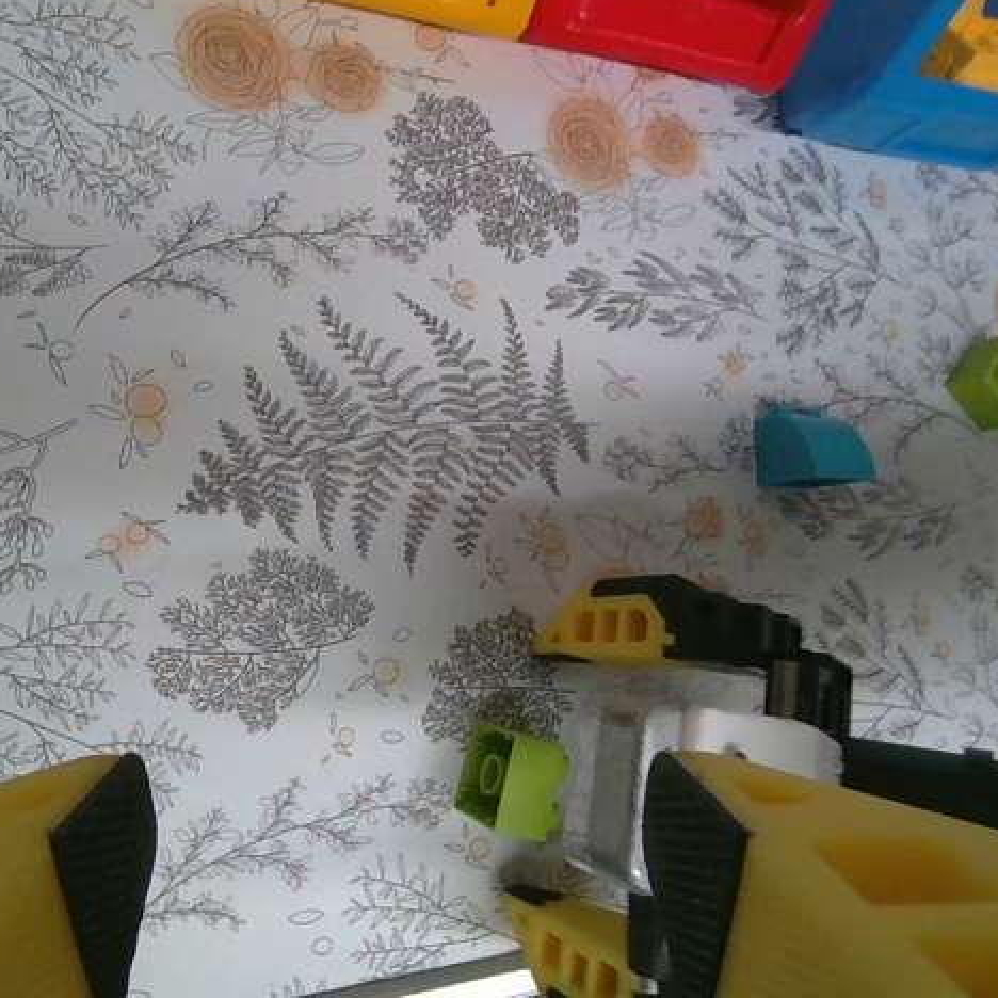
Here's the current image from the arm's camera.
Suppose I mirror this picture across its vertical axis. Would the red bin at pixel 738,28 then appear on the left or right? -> Left
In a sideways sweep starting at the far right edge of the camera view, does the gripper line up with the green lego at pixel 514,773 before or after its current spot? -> Before
